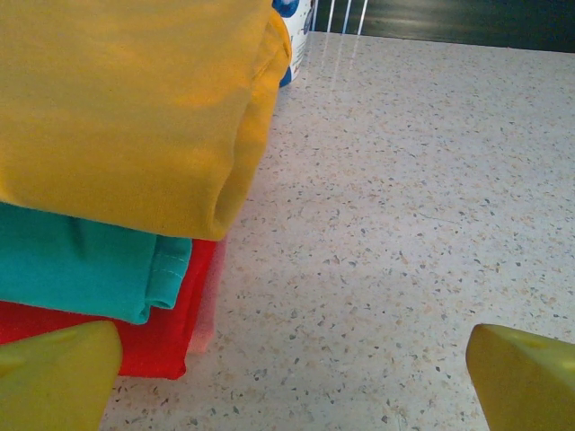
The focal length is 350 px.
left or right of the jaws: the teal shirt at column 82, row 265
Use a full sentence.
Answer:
To bring the tool in line with the teal shirt at column 82, row 265, nudge it left.
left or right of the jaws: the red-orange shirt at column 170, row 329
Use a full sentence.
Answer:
To bring the tool in line with the red-orange shirt at column 170, row 329, nudge it left.
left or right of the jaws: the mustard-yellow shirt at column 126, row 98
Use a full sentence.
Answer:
To bring the tool in line with the mustard-yellow shirt at column 126, row 98, nudge it left.
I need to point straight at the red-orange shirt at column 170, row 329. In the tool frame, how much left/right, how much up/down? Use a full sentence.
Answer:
Aligning the claw with the red-orange shirt at column 170, row 329 in the gripper's own frame takes 1.8 in left and 1.0 in down.
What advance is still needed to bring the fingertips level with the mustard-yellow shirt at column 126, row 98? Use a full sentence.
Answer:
Depth-wise, along the approach, the mustard-yellow shirt at column 126, row 98 lies in front of the fingers by 1.8 in.
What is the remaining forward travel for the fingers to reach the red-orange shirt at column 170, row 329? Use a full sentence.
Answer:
Ignoring sideways offset, the red-orange shirt at column 170, row 329 is ahead of the fingertips along the approach axis by 1.2 in.
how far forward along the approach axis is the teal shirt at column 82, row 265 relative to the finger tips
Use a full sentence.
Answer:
Moving straight along its axis, the tool tip reaches the level of the teal shirt at column 82, row 265 after 1.0 in.
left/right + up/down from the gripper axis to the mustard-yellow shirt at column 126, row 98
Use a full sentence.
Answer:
The alignment correction needed for the mustard-yellow shirt at column 126, row 98 in the tool frame is 2.1 in left and 2.2 in up.
